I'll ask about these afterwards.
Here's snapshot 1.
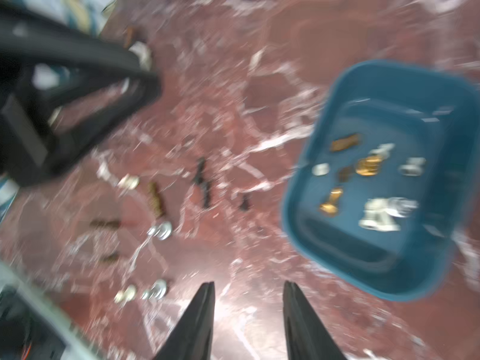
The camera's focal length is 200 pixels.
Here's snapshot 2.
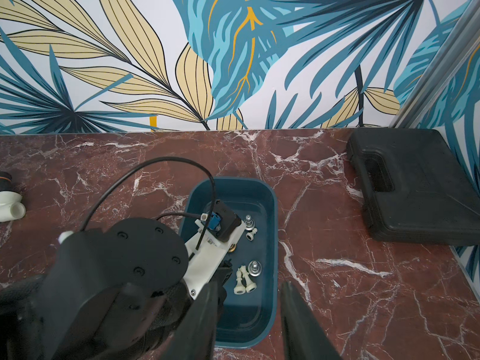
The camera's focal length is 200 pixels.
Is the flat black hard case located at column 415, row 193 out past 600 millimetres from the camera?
nope
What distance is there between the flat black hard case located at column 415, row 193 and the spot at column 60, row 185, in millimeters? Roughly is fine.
763 millimetres
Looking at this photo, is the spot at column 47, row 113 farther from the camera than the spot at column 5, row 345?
yep
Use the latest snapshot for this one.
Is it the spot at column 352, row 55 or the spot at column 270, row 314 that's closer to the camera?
the spot at column 270, row 314
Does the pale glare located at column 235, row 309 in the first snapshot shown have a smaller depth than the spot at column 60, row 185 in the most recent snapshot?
yep
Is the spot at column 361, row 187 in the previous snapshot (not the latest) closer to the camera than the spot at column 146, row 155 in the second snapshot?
yep
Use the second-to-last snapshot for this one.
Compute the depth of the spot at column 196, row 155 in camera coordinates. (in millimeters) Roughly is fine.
374 millimetres
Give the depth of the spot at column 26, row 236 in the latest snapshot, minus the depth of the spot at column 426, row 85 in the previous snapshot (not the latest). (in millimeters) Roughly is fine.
196 millimetres
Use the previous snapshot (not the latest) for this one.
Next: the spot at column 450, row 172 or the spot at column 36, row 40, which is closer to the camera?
the spot at column 36, row 40
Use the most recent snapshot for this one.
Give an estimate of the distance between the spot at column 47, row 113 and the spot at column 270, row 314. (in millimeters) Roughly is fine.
723 millimetres
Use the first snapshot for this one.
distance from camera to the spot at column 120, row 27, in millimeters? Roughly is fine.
525 millimetres
